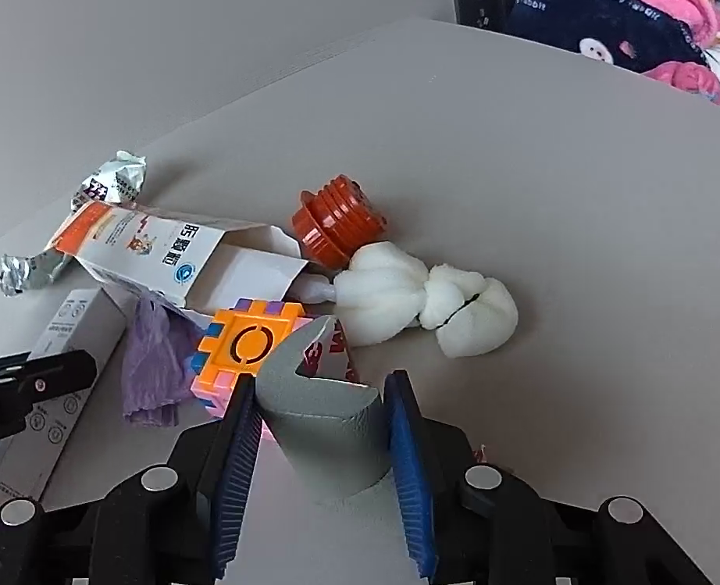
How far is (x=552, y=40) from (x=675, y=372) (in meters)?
0.469

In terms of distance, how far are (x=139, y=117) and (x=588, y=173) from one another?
361 millimetres

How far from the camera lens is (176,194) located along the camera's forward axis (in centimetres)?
32.0

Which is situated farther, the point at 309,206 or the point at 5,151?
the point at 5,151

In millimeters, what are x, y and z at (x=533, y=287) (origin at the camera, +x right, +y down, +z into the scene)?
(79, -2, 209)

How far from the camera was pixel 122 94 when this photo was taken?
0.353 metres

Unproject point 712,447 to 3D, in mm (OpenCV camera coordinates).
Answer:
(135, 60, 140)

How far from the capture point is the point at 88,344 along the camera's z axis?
204mm

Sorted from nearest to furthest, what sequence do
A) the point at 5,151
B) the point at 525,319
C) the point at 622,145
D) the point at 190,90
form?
the point at 525,319 < the point at 622,145 < the point at 5,151 < the point at 190,90

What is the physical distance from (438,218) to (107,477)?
0.676 feet

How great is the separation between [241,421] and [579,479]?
11.9 cm

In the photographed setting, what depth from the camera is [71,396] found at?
18.9 centimetres

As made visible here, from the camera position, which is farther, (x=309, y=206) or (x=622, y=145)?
(x=622, y=145)

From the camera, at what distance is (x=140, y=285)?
0.205 m

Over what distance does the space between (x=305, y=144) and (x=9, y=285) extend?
233mm

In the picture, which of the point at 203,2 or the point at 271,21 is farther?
the point at 271,21

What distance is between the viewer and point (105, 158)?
37.3cm

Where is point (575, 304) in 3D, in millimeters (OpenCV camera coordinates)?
(96, 6, 198)

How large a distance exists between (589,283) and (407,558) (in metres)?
0.142

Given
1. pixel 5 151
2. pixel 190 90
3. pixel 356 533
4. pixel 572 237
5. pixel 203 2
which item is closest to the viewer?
pixel 356 533

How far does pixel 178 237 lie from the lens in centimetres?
21.1

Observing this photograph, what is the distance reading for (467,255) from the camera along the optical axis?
230 mm

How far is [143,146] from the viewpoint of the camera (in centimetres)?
39.1
